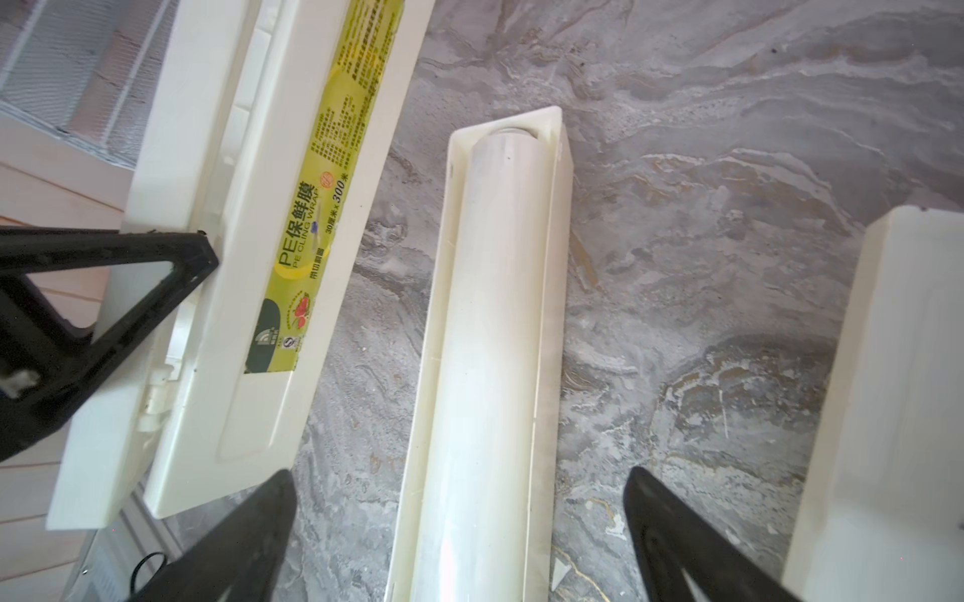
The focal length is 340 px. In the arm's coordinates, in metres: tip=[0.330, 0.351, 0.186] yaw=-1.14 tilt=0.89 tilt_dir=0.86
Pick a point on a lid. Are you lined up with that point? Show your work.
Lid: at (323, 172)
Where the gripper would land if it went straight down: (575, 446)
Gap right in the image: about -0.074 m
Gap up in the image: about 0.121 m
Image right, in the arm's axes = (cos(yaw), sin(yaw)) = (cos(-1.14), sin(-1.14)) = (0.418, -0.909)
Image up, in the arm's axes = (-sin(yaw), cos(yaw)) = (0.909, 0.418)
Move = gap right * image right + gap up * image up = -0.074 * (0.418, -0.909) + 0.121 * (0.909, 0.418) = (0.079, 0.118) m
New position = tip + move = (0.330, 0.351) + (0.079, 0.118) = (0.409, 0.469) m
Length of the move = sqrt(0.079^2 + 0.118^2) = 0.142 m
Lined up (within 0.02 m)? 0.142 >= 0.02, so no
